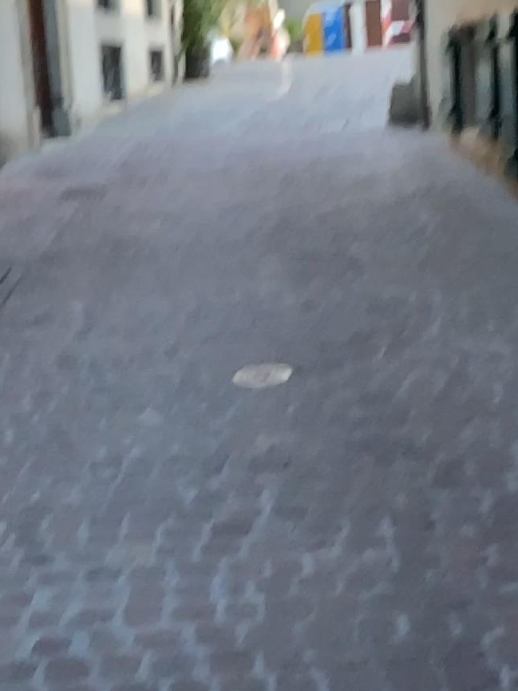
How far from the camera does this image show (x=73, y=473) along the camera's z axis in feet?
12.2

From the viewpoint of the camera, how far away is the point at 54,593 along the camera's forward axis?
298cm

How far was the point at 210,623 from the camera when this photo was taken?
2.79 meters

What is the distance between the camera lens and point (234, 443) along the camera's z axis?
3869mm

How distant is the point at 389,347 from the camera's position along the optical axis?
14.9 feet

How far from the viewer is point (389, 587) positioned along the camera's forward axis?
9.53 feet

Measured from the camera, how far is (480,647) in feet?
8.63

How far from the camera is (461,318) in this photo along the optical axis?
473cm
